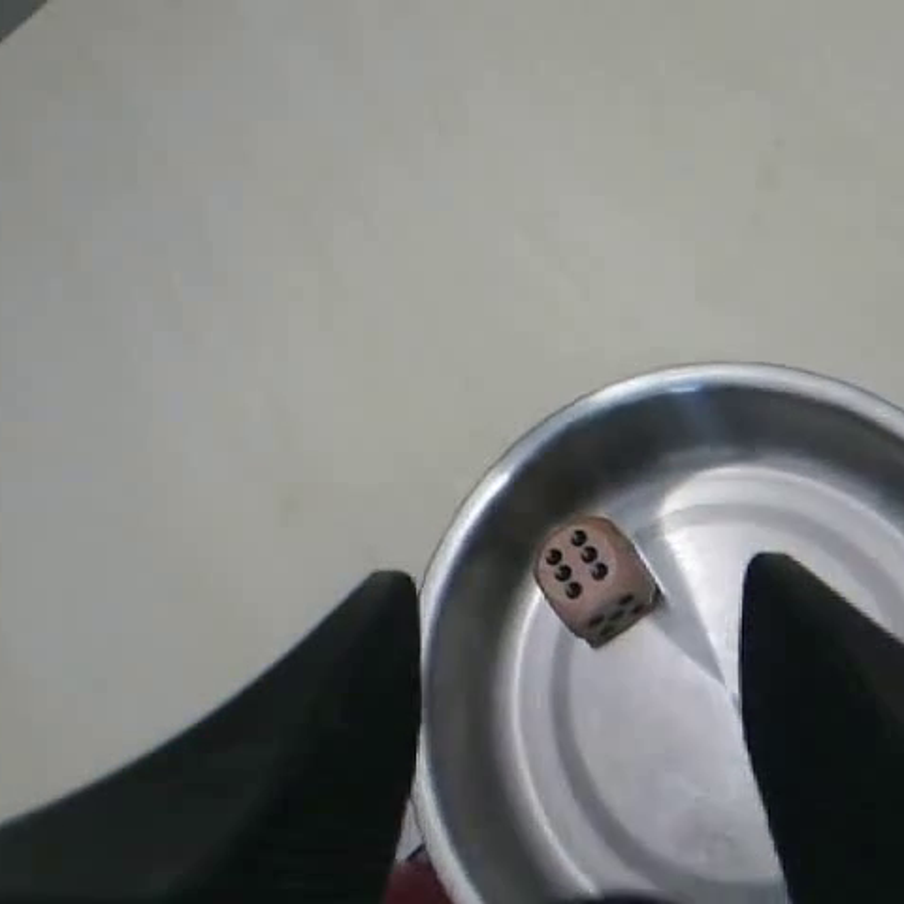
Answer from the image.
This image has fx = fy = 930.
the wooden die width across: 0.03 m.
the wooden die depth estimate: 0.28 m.
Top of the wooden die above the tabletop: 0.03 m.
